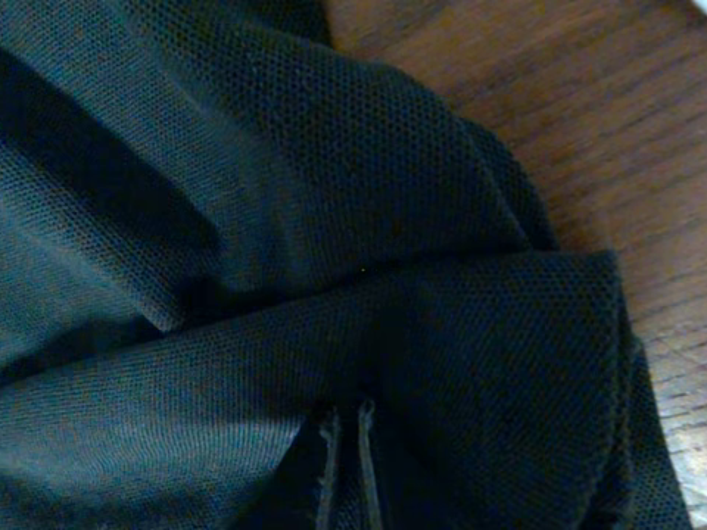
The spot at 651,96 is how far from the camera? Roughly is fine. Say it as you would aloud.
Sixty-seven millimetres
Depth reading at the spot at 237,136? Roughly is fine. Say it as you would aloud.
Seventy-six millimetres
depth check: the spot at 223,361 vs the spot at 505,306, which is farther
The spot at 223,361
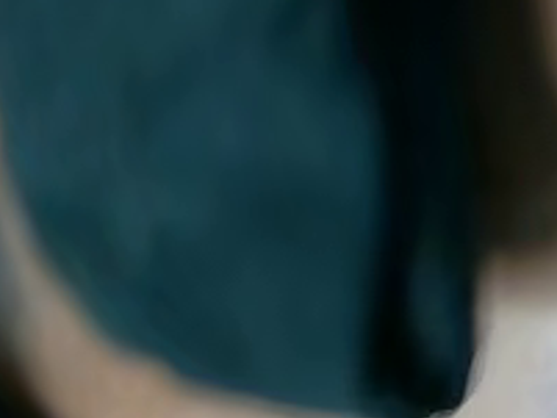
The spot at 408,87 is how far from the camera? Roughly is fine. Say it as you would aloud.
One hundred sixty-nine millimetres
Depth reading at the spot at 364,405? Roughly is fine. Say it as you would aloud.
One hundred seventy-nine millimetres
depth check: the spot at 408,242 vs the spot at 151,319, which is farther
The spot at 151,319
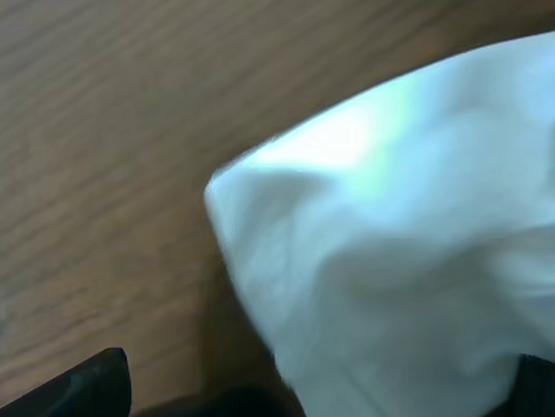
The spot at 20,257 is how far from the camera? Roughly is fine. Say it as you would aloud.
One hundred fifty millimetres
Depth reading at the spot at 525,354? Roughly is fine. Say it as you would aloud.
Eighty-nine millimetres
depth check: the spot at 26,201 vs the spot at 358,170, which is farther
The spot at 26,201
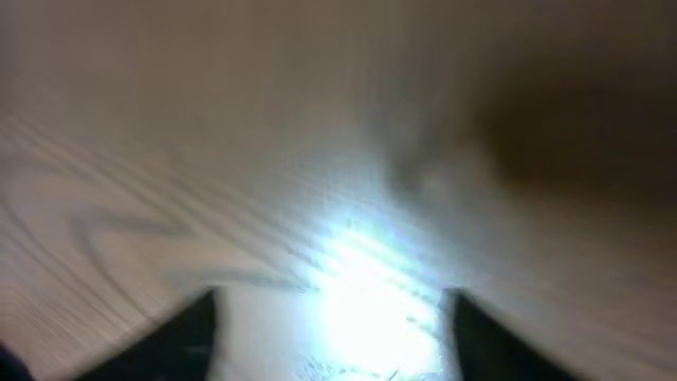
The spot at 162,229 is how far from the camera? Roughly is fine. Say it as you would aloud.
Two hundred nine millimetres
Depth reading at the spot at 294,328? Roughly is fine. Say it as you would aloud.
One hundred eighty millimetres
depth check: the spot at 526,61 vs the spot at 172,192, which is farther
The spot at 172,192
